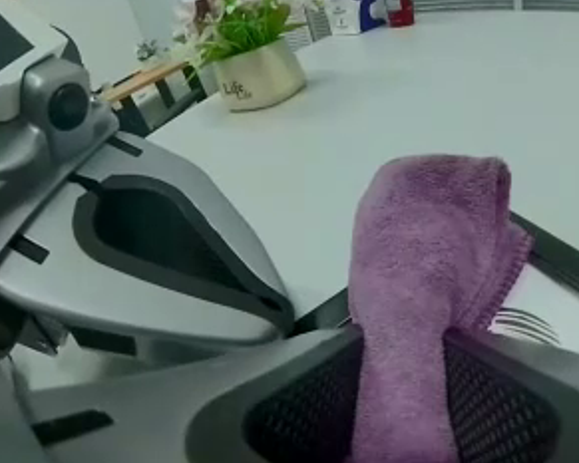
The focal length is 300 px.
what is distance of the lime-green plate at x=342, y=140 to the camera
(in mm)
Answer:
Not visible.
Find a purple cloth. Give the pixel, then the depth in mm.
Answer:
x=430, y=265, 102 mm
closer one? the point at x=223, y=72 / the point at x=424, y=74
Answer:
The point at x=424, y=74.
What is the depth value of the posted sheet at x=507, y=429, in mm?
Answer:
Not found.
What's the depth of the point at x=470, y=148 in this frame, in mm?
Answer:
183 mm.
